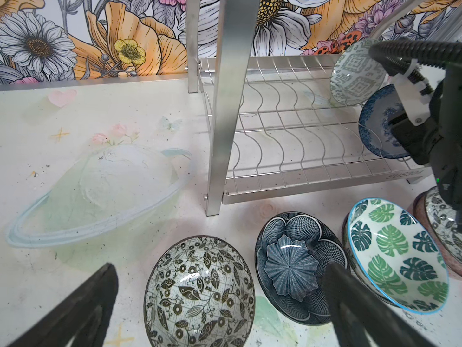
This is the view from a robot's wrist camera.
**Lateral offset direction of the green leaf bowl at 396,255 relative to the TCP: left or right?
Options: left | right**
right

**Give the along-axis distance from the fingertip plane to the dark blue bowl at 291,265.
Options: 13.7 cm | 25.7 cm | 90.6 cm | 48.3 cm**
13.7 cm

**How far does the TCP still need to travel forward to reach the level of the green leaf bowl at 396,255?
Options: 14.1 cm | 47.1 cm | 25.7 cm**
14.1 cm

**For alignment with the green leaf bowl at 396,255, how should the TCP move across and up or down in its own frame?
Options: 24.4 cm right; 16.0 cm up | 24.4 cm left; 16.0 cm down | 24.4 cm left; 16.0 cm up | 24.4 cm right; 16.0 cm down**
24.4 cm right; 16.0 cm down

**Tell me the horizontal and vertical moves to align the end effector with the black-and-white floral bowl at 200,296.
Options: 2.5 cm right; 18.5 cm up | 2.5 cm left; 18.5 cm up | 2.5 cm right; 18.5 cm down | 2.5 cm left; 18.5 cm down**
2.5 cm left; 18.5 cm down

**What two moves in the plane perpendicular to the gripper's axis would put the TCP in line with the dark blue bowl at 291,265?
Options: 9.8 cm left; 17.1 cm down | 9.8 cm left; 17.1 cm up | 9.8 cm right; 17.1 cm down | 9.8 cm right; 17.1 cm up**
9.8 cm right; 17.1 cm down

